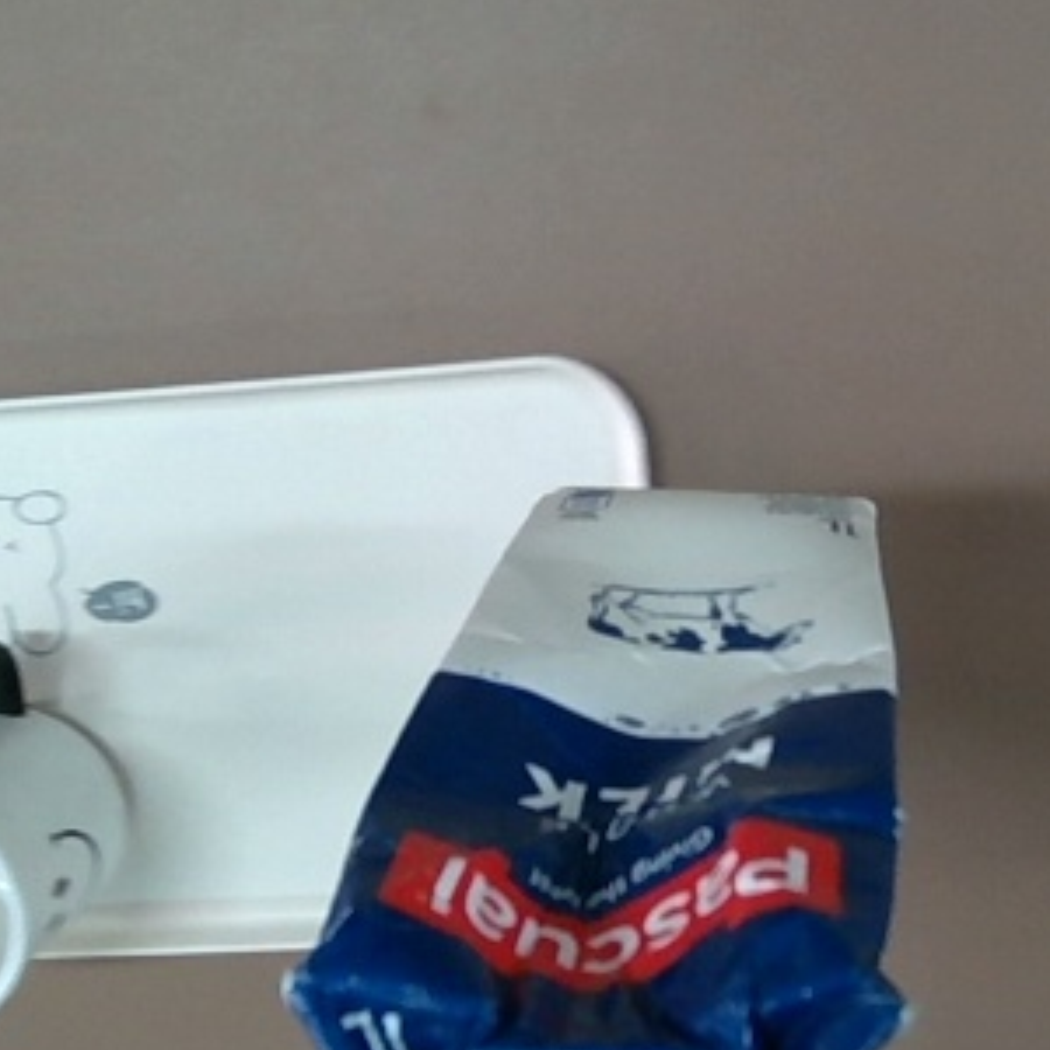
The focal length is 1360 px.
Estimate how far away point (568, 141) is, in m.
0.456
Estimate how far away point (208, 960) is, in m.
0.547
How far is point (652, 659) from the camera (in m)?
0.215
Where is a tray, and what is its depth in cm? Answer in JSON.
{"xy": [285, 540], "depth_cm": 49.7}
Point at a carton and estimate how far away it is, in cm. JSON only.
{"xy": [635, 799], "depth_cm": 17.4}
